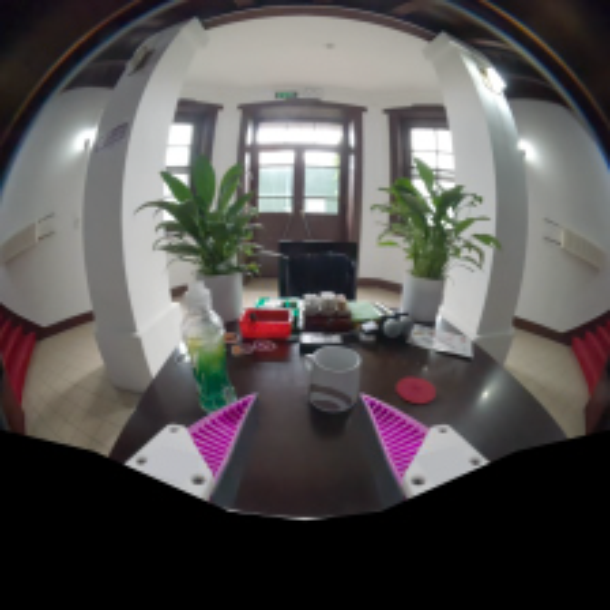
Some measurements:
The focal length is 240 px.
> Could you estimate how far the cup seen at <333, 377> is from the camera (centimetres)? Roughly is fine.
37 centimetres or so.
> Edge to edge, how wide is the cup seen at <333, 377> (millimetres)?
I'd estimate 78 millimetres.
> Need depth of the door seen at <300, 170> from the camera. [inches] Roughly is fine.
About 131 inches.
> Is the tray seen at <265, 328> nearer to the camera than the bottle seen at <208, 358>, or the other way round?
That would be the bottle.
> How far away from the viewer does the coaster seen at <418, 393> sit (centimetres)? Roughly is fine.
Approximately 42 centimetres.
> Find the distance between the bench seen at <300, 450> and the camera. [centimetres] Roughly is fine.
Around 31 centimetres.
